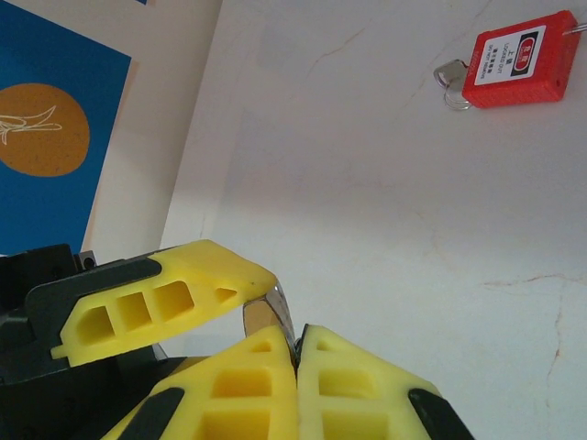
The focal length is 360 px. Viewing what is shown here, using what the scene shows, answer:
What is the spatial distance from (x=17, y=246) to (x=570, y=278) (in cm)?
75.1

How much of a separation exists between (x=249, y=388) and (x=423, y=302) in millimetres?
174

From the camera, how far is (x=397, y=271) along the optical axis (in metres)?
0.242

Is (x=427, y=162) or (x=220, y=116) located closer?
(x=427, y=162)

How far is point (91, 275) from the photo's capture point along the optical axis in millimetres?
105

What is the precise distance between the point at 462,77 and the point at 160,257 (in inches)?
8.19

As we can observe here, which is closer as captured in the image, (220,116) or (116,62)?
(220,116)

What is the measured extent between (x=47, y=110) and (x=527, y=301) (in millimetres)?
739

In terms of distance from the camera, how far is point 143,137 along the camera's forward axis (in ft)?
2.337

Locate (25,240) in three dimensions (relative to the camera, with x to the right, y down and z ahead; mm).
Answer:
(-463, 36, 620)

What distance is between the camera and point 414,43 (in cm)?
27.6

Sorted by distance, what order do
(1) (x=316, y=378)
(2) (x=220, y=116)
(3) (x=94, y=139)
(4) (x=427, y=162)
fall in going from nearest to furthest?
(1) (x=316, y=378), (4) (x=427, y=162), (2) (x=220, y=116), (3) (x=94, y=139)

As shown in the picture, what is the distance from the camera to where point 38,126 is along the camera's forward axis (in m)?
0.616

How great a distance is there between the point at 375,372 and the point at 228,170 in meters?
0.464

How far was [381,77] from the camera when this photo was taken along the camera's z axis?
0.297 meters

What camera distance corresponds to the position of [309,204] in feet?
1.110

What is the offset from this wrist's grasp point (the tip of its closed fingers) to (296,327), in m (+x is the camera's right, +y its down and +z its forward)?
(0.003, 0.060, 0.220)

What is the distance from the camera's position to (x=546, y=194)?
179mm

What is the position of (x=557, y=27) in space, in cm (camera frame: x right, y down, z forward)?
(12.9, -9.4, 17.4)

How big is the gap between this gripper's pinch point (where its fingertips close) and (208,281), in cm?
3.4

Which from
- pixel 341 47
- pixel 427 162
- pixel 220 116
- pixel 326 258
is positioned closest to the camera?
pixel 427 162

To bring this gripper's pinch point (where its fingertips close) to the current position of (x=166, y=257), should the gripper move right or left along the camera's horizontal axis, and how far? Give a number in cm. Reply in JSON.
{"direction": "left", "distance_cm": 4.0}

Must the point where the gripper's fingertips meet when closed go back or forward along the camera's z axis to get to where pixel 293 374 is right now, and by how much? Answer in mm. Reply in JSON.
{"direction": "back", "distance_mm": 25}

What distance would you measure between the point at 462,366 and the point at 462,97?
0.532ft

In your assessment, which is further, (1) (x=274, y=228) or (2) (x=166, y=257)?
(1) (x=274, y=228)

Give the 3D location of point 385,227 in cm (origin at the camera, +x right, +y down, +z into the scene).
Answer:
(6.7, 0.6, 25.8)

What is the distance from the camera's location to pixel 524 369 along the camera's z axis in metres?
0.170
